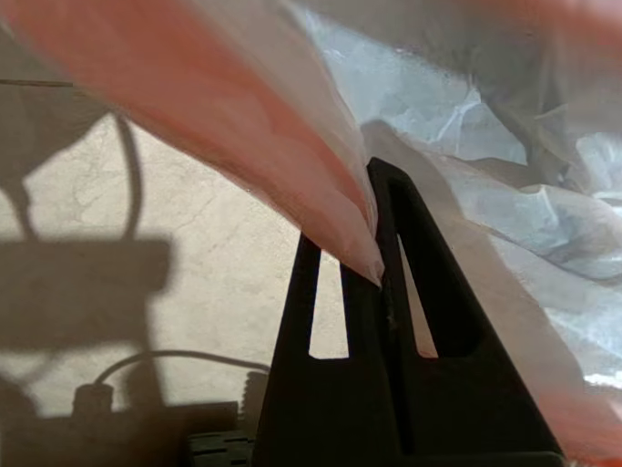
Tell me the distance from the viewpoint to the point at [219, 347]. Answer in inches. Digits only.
18.4
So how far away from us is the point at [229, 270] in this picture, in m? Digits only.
0.437
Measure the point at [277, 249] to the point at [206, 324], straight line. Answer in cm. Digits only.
8.0
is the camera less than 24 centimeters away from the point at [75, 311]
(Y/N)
N
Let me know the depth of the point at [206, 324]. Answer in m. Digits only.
0.453
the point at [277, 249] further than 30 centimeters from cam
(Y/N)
Y
